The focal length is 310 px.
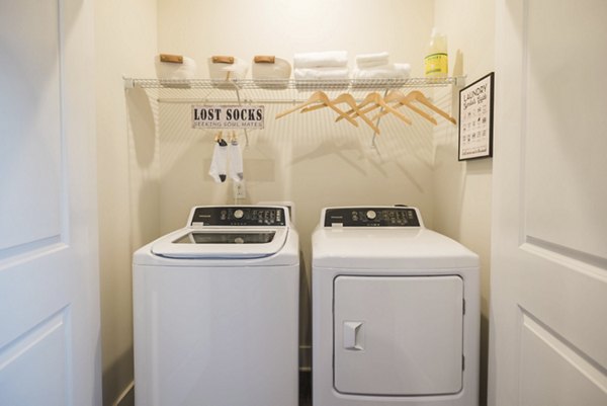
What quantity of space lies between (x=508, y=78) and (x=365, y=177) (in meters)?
1.20

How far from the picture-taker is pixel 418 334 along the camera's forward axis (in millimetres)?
1189

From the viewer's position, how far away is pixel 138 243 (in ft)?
6.11

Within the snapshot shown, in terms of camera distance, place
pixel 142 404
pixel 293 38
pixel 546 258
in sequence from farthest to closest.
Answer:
pixel 293 38
pixel 142 404
pixel 546 258

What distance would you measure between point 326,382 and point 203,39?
2.15 meters

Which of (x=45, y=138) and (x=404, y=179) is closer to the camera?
(x=45, y=138)

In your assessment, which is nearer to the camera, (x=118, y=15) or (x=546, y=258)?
(x=546, y=258)

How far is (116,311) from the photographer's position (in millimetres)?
1637

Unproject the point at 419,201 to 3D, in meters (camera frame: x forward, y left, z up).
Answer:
(2.14, -0.80, 0.01)

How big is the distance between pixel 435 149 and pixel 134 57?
195 centimetres

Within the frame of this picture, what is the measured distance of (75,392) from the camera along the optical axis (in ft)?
3.31

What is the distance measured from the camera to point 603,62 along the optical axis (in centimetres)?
64

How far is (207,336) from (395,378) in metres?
0.75

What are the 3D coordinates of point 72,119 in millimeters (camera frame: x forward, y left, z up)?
(980, 730, 262)

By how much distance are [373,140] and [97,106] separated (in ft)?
5.08

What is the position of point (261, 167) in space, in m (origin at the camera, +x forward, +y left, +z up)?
(2.15, 0.29, 0.25)

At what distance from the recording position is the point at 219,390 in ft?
4.04

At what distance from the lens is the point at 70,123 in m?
0.97

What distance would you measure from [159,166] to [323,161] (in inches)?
44.5

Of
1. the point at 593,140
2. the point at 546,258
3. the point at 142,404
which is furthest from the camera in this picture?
the point at 142,404

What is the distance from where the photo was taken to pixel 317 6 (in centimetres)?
209

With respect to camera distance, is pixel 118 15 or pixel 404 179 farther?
pixel 404 179

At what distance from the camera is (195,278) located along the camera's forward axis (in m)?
1.21
